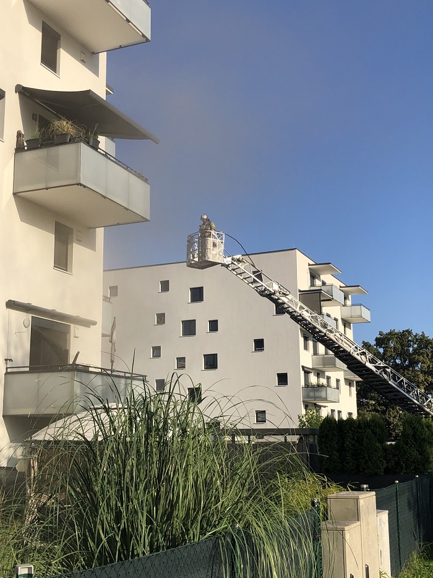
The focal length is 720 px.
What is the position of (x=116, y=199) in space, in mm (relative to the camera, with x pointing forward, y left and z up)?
(18609, 2599, 2326)

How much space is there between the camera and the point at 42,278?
59.5ft

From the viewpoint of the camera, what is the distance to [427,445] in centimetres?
1802

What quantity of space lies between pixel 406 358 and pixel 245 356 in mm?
20975

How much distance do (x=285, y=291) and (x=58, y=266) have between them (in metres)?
13.2

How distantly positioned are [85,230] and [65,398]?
590 cm

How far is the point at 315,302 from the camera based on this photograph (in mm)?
50312

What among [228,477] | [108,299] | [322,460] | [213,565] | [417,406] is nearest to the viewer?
[213,565]

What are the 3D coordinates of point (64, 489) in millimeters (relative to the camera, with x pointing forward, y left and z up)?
(4766, 1016, -1333)

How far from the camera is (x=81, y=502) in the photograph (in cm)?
455

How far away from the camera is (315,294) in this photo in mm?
50375

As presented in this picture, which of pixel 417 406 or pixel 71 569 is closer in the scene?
pixel 71 569

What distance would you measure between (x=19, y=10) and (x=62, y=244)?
6.00 metres

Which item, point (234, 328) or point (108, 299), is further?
point (234, 328)

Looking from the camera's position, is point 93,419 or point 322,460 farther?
point 322,460

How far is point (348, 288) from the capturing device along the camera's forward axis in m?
62.8

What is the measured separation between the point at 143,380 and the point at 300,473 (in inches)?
91.8

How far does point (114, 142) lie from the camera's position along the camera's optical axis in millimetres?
21688

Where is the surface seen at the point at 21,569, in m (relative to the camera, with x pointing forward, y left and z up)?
(2.86, 0.78, -1.12)

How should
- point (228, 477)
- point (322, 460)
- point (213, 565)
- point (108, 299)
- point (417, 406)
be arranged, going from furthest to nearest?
1. point (417, 406)
2. point (108, 299)
3. point (322, 460)
4. point (228, 477)
5. point (213, 565)

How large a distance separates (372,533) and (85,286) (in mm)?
13875

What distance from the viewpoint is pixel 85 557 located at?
436cm

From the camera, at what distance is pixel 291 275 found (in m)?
50.1
